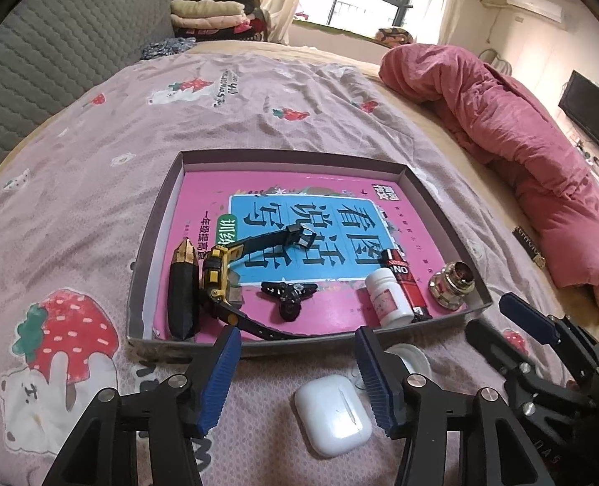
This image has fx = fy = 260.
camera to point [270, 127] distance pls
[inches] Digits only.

15.4

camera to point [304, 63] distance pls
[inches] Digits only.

33.0

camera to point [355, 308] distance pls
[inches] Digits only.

7.9

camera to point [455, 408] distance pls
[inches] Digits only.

2.3

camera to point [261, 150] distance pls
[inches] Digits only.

11.5

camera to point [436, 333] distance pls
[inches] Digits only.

8.2

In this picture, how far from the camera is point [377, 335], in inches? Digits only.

6.4

